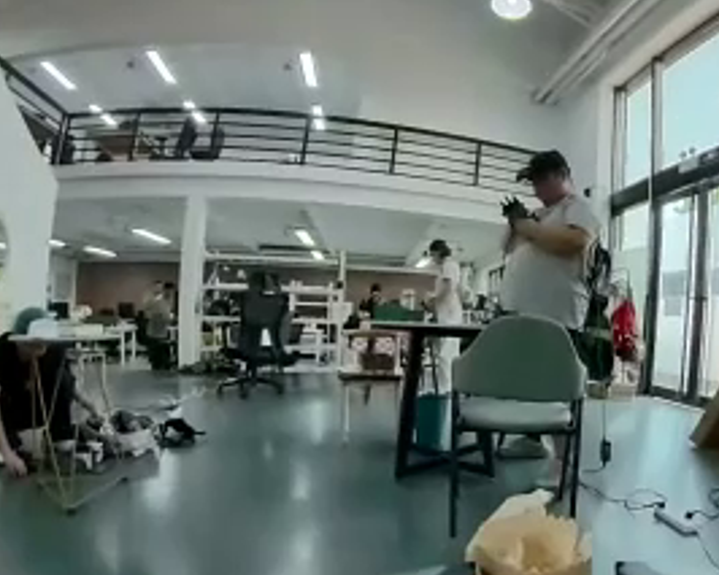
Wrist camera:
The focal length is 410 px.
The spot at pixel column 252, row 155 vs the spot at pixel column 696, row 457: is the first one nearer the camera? no
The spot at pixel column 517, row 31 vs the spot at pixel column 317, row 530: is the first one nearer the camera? no
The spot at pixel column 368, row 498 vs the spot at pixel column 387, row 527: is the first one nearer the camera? no
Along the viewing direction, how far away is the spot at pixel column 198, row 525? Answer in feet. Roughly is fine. 5
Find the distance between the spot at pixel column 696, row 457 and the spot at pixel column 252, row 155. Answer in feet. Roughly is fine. 23
